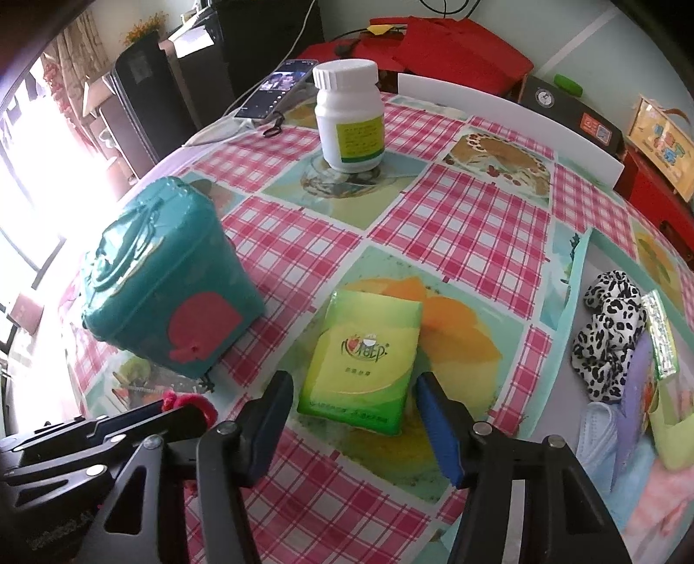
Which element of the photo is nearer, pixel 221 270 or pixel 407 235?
pixel 221 270

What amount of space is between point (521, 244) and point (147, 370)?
290 millimetres

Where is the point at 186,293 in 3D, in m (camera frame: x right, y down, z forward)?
(-0.070, -0.005, 0.097)

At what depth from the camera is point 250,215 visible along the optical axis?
0.667ft

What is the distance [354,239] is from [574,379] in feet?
0.565

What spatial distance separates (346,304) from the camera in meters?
0.130

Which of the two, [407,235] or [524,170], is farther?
[524,170]

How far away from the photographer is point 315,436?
0.123 m

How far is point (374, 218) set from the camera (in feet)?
0.618

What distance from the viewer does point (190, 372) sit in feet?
0.425

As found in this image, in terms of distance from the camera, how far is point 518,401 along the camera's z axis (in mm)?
117

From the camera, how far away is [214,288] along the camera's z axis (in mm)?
110

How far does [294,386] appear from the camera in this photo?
0.136 metres

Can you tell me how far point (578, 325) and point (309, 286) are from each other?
0.599 ft

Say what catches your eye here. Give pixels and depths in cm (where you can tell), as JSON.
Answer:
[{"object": "green tissue pack", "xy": [362, 362], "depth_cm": 11.4}, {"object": "tray", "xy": [573, 277]}, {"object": "tall teal toy case", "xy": [167, 282], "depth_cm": 8.5}, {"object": "white bottle", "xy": [349, 117], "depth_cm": 16.8}]

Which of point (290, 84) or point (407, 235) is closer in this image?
point (407, 235)

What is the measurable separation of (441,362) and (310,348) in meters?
0.072

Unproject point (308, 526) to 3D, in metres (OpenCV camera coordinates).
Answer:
(-0.022, 0.110, 0.098)
